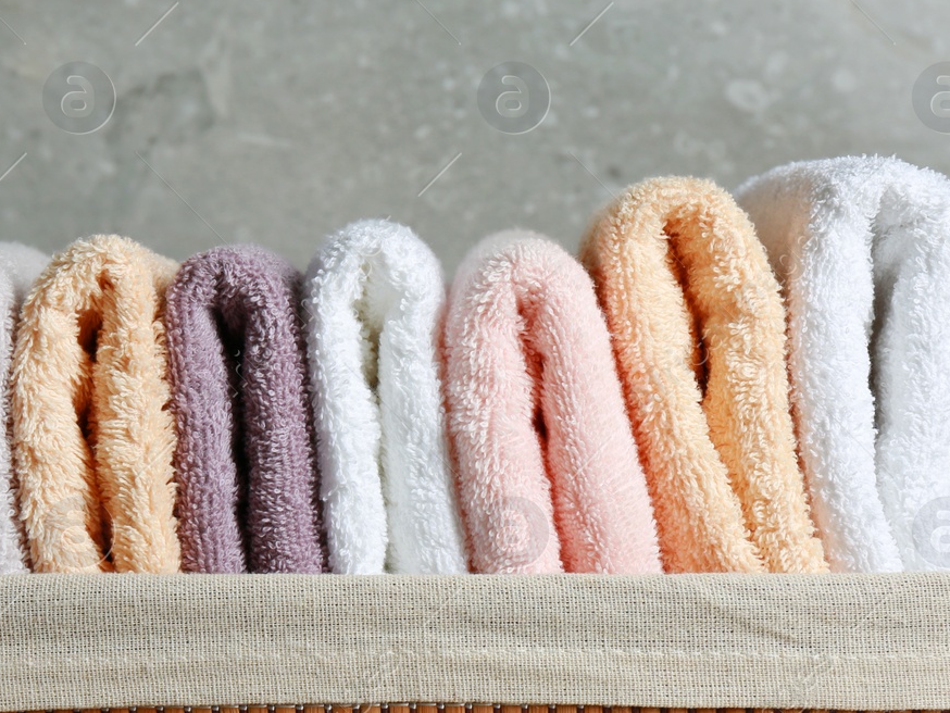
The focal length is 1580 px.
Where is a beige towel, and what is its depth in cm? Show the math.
Position in the image: (96, 413)
Opposite edges: (96, 235), (99, 570)
Span in the image = sqrt((99 - 96)**2 + (570 - 235)**2) = 335 px
Actual span ~ 8.3 cm
Depth = focal length * actual span / span in the image = 1580 * 8.3 / 335 = 39.1 cm
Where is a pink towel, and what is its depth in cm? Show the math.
Position in the image: (540, 420)
Opposite edges: (499, 235), (575, 573)
Span in the image = sqrt((575 - 499)**2 + (573 - 235)**2) = 346 px
Actual span ~ 8.5 cm
Depth = focal length * actual span / span in the image = 1580 * 8.5 / 346 = 38.8 cm
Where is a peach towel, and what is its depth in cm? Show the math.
Position in the image: (705, 376)
Opposite edges: (653, 182), (754, 571)
Span in the image = sqrt((754 - 653)**2 + (571 - 182)**2) = 402 px
Actual span ~ 10.0 cm
Depth = focal length * actual span / span in the image = 1580 * 10.0 / 402 = 39.3 cm
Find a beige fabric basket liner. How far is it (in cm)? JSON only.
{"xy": [342, 639], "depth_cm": 36.2}
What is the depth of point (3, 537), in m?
0.388
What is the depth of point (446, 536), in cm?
39.2
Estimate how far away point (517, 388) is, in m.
0.390
